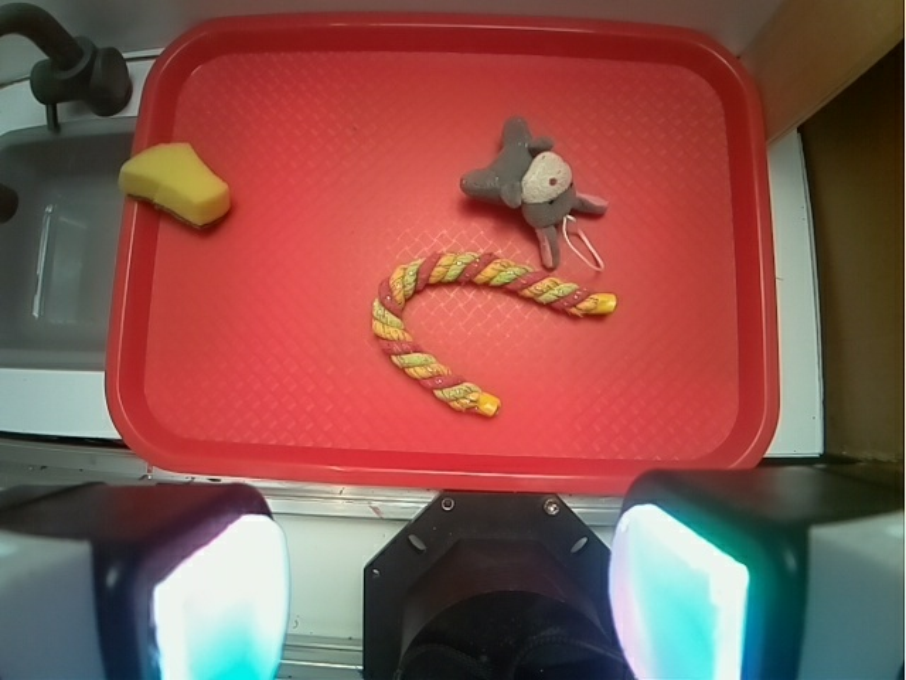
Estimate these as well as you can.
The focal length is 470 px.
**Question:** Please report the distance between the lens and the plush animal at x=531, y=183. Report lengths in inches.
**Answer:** The camera is 12.0 inches from the plush animal at x=531, y=183.

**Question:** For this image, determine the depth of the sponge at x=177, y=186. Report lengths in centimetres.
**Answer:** 30.9 centimetres, roughly.

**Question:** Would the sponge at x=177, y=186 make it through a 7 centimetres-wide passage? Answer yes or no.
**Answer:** Yes

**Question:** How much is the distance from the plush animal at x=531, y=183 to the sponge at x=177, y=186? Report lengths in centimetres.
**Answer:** They're about 23.9 centimetres apart.

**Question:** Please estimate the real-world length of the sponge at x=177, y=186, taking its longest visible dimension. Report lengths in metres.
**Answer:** It's about 0.076 metres long.

